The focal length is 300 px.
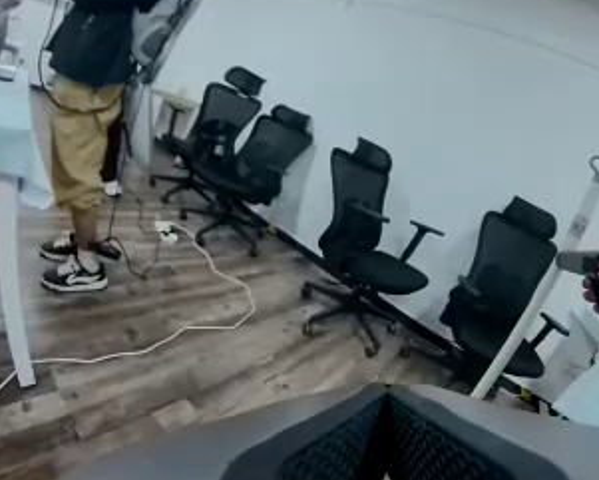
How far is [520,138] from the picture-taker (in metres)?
1.48

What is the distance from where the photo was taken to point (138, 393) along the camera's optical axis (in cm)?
93.9

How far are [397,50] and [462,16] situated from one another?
552 millimetres

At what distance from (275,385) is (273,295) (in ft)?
2.21

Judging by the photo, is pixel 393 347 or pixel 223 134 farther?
pixel 223 134

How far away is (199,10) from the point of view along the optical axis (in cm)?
351.7

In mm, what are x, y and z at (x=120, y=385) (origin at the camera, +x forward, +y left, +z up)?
(940, 619, -474)

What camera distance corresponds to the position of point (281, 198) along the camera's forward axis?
2.63 meters

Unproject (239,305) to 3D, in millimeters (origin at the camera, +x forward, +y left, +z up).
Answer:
(1609, 319, -343)

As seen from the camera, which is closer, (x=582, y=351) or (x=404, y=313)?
(x=582, y=351)

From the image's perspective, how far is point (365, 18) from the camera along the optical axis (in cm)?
210.9

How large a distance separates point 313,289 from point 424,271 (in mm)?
756

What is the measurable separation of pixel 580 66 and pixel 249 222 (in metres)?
2.67

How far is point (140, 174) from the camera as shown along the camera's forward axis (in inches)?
108.51

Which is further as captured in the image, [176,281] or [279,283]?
[279,283]

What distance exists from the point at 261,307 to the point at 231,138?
1.46 m

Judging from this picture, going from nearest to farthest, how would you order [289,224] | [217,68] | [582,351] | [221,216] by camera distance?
[582,351]
[221,216]
[289,224]
[217,68]

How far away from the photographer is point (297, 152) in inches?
92.37

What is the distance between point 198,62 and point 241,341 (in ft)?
11.41

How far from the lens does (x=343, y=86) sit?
2243 mm

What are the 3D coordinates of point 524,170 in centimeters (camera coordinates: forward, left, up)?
(147.3, -134.9, 44.1)

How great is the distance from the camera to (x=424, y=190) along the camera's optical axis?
1.87m

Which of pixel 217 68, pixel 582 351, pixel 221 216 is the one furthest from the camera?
pixel 217 68
